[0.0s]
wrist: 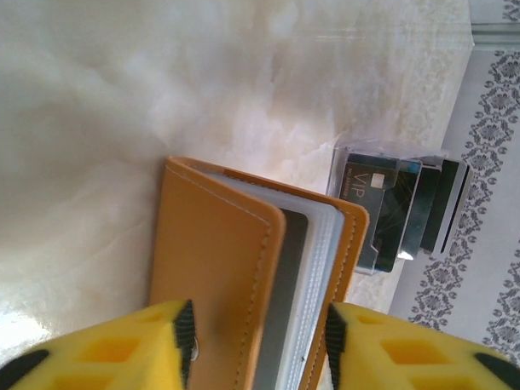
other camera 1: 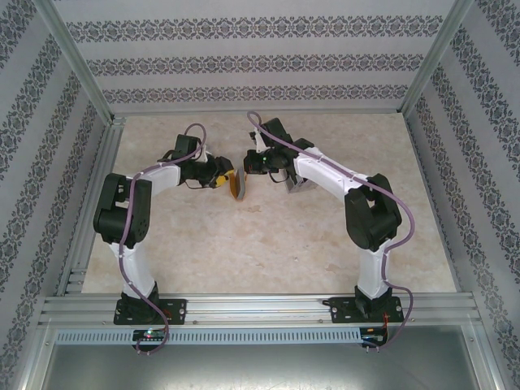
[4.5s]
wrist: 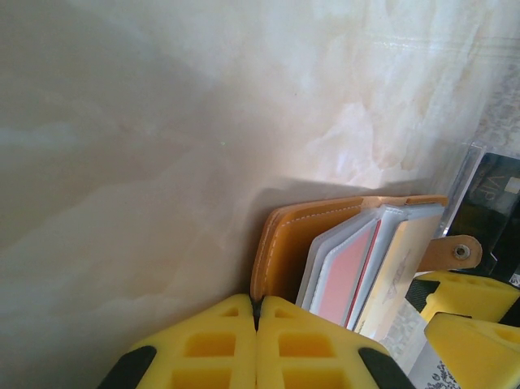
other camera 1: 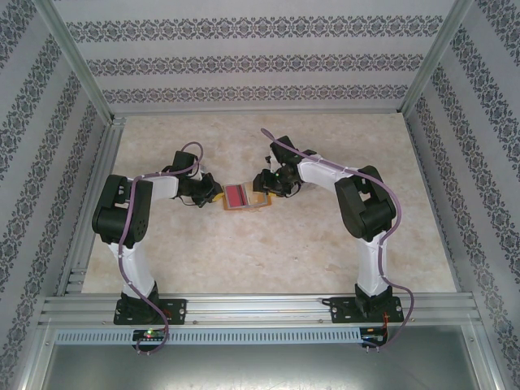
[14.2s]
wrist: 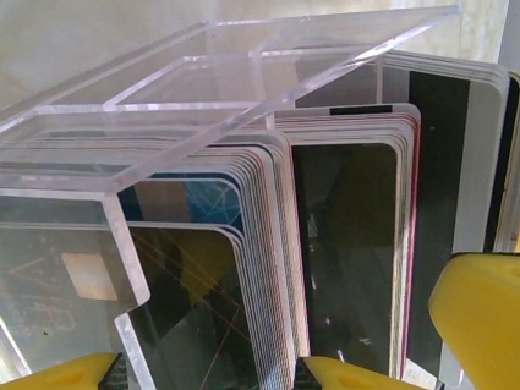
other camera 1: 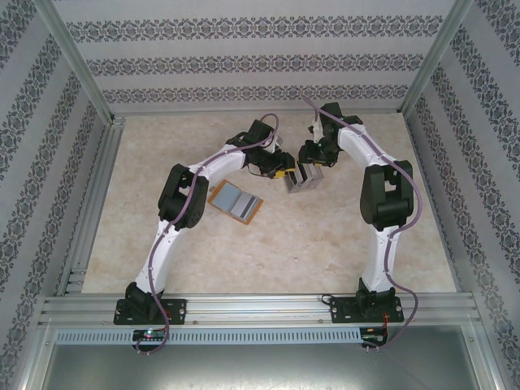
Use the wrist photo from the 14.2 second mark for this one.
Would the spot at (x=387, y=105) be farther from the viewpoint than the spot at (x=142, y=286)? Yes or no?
Yes.
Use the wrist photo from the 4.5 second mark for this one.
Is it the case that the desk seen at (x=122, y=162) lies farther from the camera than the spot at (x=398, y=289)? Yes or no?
No.
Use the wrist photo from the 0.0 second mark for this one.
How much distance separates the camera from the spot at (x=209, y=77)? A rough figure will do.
It's roughly 14 centimetres from the lens.
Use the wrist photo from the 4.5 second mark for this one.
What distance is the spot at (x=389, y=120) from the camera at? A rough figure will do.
It's 12 centimetres away.
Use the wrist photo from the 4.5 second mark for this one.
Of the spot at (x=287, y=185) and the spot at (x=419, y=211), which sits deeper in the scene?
The spot at (x=419, y=211) lies farther out.
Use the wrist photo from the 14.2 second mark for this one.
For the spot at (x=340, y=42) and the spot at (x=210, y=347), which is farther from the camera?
The more distant is the spot at (x=340, y=42).
